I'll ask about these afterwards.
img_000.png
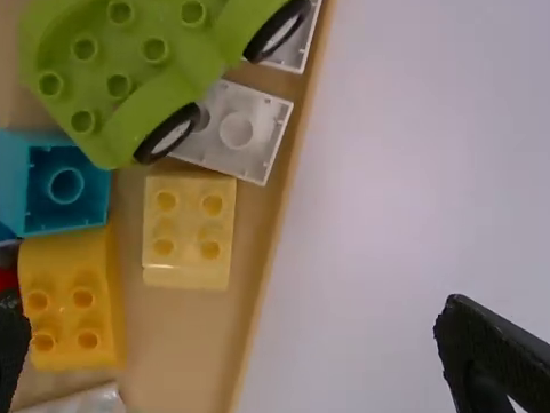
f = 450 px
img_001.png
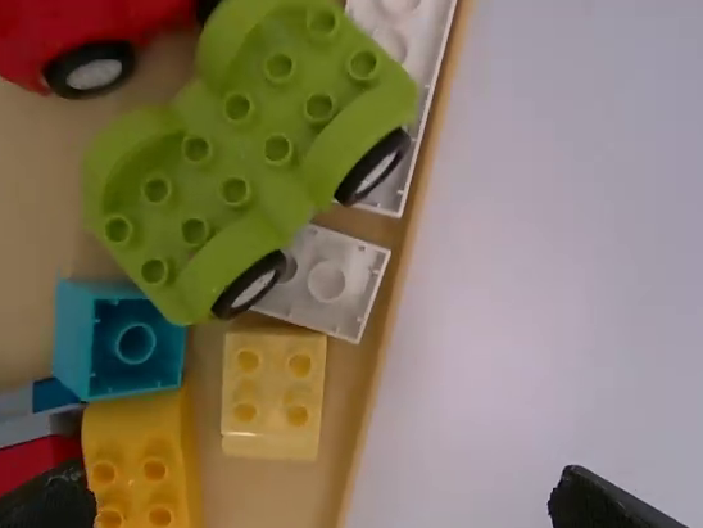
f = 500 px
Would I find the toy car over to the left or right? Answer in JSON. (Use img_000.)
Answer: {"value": "left"}
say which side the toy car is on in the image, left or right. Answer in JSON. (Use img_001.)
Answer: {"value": "left"}
